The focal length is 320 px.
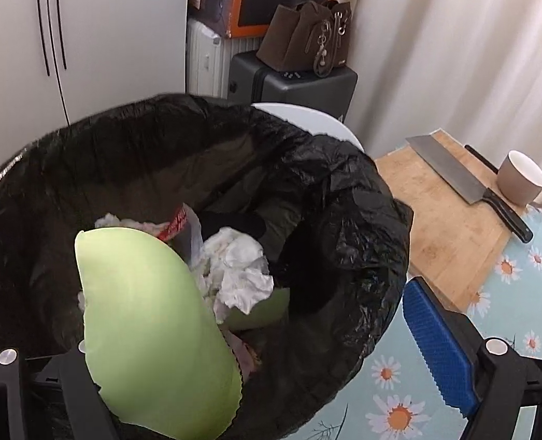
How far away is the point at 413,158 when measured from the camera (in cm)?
51.0

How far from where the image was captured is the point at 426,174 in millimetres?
487

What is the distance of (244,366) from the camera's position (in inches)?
9.08

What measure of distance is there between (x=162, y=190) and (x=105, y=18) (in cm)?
91.0

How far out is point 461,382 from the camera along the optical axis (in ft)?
0.211

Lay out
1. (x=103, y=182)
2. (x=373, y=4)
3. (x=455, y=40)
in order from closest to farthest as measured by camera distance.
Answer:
(x=103, y=182), (x=455, y=40), (x=373, y=4)

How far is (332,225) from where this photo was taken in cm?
18.2

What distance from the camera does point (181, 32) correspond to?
3.285 feet

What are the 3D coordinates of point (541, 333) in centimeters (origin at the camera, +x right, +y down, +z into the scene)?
(39.6, 18.1, 32.6)

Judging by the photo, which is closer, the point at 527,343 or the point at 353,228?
the point at 353,228

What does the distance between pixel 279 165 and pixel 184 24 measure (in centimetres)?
106.4

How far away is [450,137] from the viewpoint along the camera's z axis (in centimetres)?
58.6

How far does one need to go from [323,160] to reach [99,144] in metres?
0.169

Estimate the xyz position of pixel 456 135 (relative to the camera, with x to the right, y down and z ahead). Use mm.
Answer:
(585, -262, 864)

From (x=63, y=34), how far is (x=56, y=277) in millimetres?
939

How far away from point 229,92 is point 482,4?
88.7 cm

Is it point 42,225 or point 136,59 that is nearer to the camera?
point 42,225

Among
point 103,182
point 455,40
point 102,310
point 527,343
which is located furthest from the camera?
point 455,40

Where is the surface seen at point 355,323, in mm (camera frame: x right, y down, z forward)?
(38, 48, 137)

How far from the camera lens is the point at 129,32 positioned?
87.8cm

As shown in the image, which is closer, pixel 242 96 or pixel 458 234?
pixel 458 234

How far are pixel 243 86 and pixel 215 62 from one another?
0.484ft

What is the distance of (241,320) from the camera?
0.246 metres
